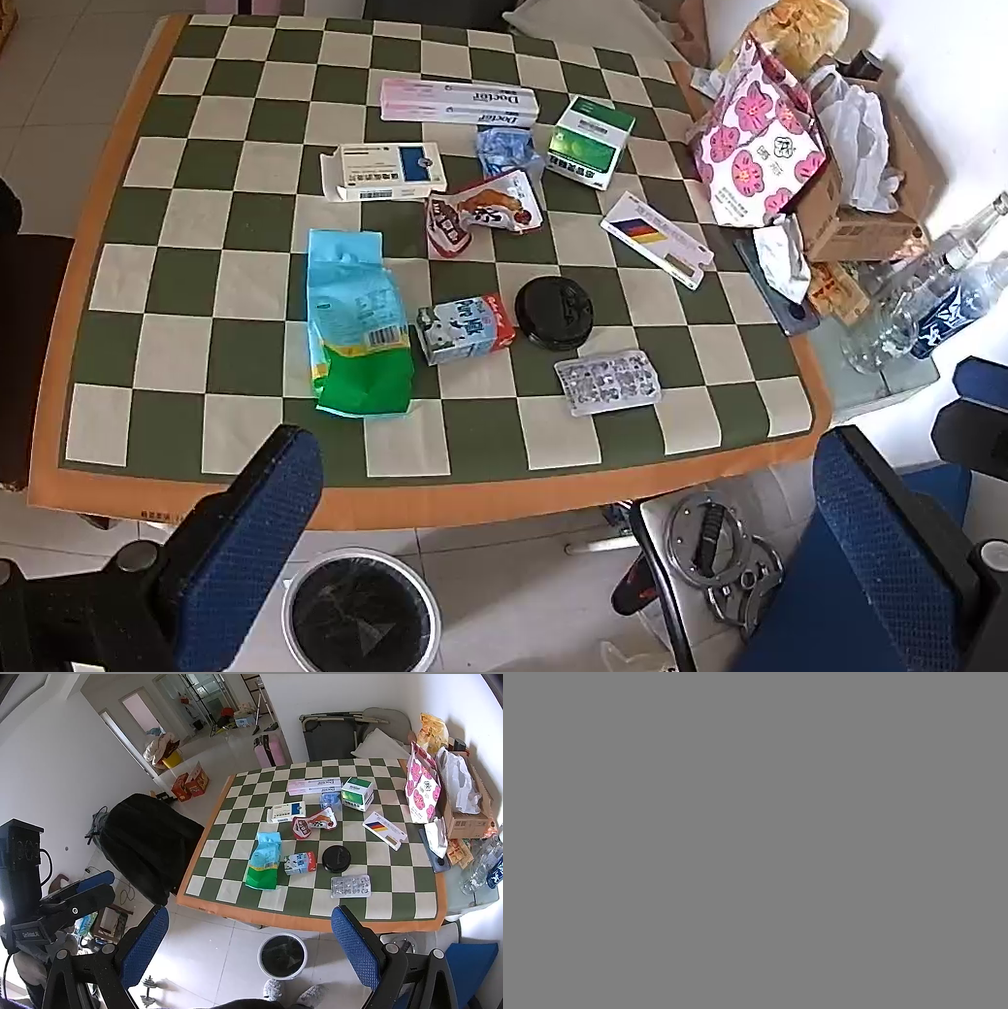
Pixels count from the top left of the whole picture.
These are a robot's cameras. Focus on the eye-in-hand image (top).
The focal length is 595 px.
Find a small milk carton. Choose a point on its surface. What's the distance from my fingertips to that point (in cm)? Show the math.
Where the fingertips would meet: pixel (563, 411), depth ≈ 13.1 cm
Small milk carton: pixel (465, 331), depth ≈ 55.9 cm
Forward = object depth - fingertip depth = 55.9 - 13.1 = 42.8 cm
Right of the fingertips ≈ -9.5 cm
Down from the fingertips ≈ 3.7 cm
Straight-line distance = √(forward² + right² + down²) = √(42.8² + (-9.5)² + 3.7²) = 44.0 cm
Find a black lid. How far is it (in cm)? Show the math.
Pixel: (553, 312)
Edges: (553, 275), (553, 351)
Span in pixels = 351 - 275 = 76 px
Physical span ≈ 8.5 cm
Distance = focal length × physical span / span in pixels = 595 × 8.5 / 76 = 66.5 cm
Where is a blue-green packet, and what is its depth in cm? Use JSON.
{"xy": [357, 320], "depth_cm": 51.9}
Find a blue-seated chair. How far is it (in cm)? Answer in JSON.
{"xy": [831, 647], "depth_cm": 62.3}
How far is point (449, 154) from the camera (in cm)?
72.7
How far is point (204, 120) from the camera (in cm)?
62.1
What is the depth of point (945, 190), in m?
0.818
